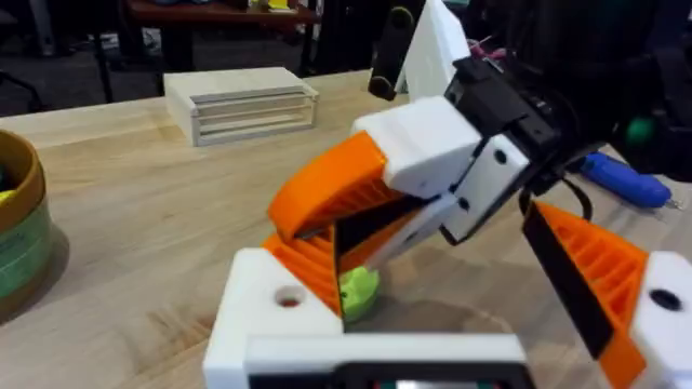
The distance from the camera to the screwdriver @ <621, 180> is 58 cm.
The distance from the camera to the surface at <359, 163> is 16 cm.
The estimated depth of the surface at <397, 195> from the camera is 19 cm.
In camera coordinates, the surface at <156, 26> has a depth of 132 cm.
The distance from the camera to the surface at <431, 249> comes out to 43 cm.
